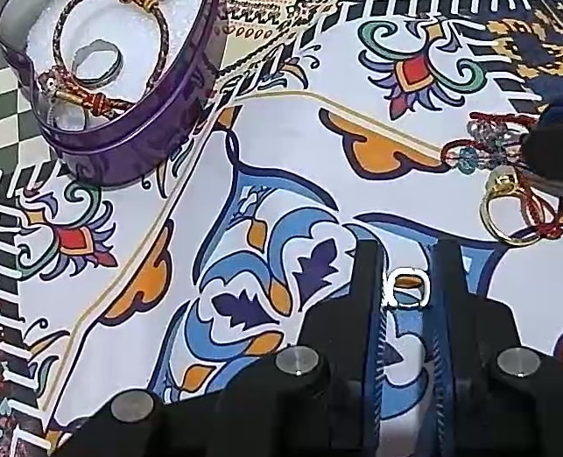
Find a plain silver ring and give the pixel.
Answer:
[97, 64]

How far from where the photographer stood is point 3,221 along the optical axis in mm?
195

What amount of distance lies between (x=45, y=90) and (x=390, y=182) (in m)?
0.129

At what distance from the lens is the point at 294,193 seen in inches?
6.08

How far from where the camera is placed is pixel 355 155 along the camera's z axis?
0.529 feet

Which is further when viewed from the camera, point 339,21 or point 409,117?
point 339,21

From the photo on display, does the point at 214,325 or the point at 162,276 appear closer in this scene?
the point at 214,325

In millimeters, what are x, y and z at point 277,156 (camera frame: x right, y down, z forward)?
(-1, -22, 164)

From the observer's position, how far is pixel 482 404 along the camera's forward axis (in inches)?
2.96

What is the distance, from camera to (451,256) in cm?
11.3

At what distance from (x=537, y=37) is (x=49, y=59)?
197 millimetres

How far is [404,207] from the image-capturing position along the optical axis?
0.497ft

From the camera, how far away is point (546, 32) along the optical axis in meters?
0.199

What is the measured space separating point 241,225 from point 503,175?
8.1 centimetres

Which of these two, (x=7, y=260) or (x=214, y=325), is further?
(x=7, y=260)

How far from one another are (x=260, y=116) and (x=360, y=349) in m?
0.109

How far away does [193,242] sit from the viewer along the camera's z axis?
17.1cm

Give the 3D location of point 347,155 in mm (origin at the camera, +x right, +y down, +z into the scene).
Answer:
(20, -22, 161)

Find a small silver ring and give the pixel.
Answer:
[408, 289]
